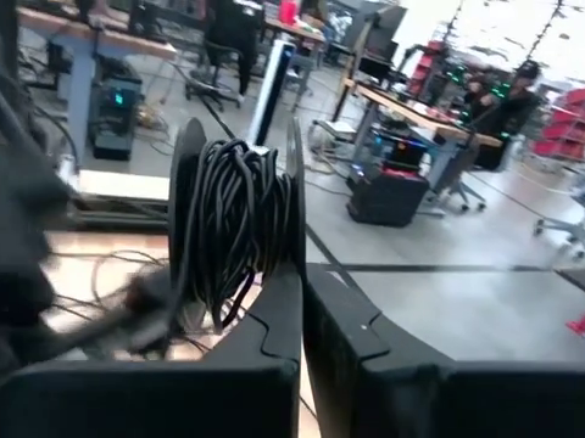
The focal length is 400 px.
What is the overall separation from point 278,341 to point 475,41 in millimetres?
4314

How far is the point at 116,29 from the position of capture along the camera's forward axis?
5.750ft

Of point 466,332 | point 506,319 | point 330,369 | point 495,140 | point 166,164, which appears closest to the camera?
point 330,369

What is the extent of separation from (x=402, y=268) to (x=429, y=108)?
155.0 cm

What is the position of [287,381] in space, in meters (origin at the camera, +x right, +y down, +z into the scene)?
(-0.001, 0.014, 0.034)

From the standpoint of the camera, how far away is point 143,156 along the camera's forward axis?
8.679ft

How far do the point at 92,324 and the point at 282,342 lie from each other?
115 mm

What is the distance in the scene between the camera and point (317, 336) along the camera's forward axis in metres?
0.081

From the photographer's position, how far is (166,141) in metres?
2.966

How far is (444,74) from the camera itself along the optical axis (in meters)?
3.469

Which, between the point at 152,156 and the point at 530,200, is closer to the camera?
the point at 152,156

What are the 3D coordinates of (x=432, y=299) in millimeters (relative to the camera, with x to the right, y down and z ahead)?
(765, 448, 2237)

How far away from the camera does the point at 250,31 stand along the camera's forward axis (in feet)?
11.789

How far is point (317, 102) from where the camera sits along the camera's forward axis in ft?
15.978

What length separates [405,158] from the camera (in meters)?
3.104

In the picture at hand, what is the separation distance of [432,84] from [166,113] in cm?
237.0

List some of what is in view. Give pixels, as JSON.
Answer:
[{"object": "cords", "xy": [235, 219]}]

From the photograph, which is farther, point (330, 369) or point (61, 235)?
point (61, 235)
